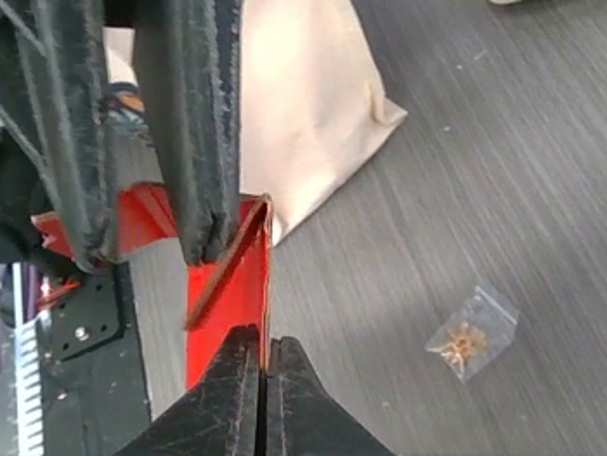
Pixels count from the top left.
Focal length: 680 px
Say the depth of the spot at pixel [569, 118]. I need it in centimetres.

Somewhere near 47.7 centimetres.

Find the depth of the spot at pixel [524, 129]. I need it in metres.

The depth is 0.487 metres.

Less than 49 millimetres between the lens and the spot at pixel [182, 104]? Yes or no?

no

